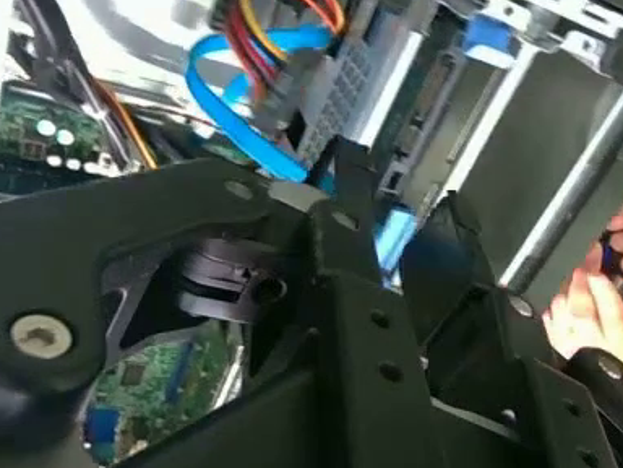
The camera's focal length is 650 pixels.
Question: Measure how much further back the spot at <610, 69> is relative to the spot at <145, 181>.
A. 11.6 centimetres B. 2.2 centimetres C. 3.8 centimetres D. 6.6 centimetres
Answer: A

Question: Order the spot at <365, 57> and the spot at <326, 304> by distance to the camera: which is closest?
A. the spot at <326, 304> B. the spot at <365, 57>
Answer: A

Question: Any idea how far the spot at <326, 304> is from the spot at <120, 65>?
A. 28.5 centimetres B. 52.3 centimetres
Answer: A

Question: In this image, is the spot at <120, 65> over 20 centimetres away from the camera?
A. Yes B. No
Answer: A

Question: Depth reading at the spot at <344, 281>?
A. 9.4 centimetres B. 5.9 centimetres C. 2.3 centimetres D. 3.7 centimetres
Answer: A

